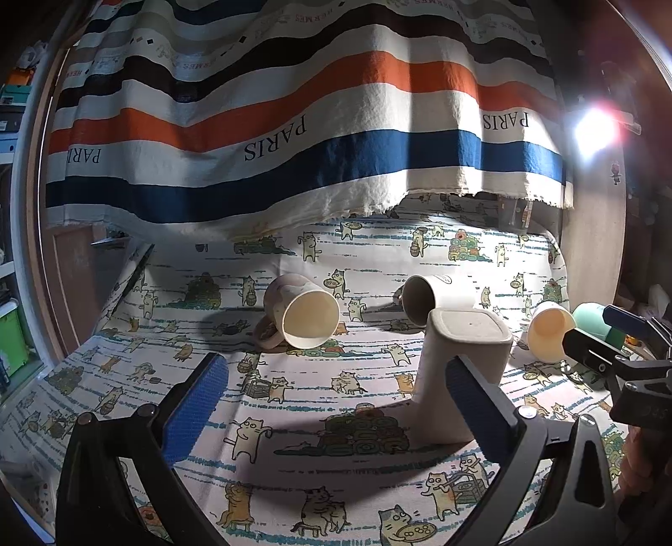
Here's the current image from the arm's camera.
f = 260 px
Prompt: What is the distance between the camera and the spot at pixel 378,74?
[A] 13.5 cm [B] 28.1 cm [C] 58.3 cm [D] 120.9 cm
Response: [B] 28.1 cm

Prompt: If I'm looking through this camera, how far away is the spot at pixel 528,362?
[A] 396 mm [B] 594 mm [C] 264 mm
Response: [C] 264 mm

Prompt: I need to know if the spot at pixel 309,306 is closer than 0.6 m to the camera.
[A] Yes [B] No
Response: [A] Yes

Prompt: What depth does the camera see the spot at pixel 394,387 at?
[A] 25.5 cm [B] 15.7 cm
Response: [A] 25.5 cm

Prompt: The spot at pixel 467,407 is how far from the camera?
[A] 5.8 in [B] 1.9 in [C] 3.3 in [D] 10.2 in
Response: [C] 3.3 in

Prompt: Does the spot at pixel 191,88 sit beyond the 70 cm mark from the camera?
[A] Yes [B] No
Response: [B] No

